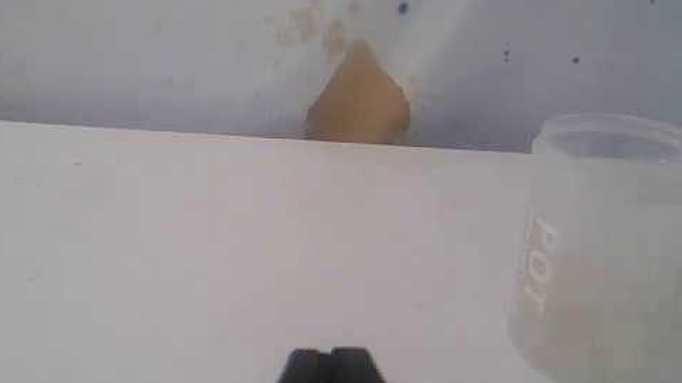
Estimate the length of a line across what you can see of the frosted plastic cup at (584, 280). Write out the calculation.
True span ≈ 15.1 cm
Opposite edges: (548, 375), (647, 120)
Span in pixels = √((647 − 548)² + (375 − 120)²) = 274 px
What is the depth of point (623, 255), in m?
0.358
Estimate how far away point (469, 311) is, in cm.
44.2
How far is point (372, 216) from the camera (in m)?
0.545
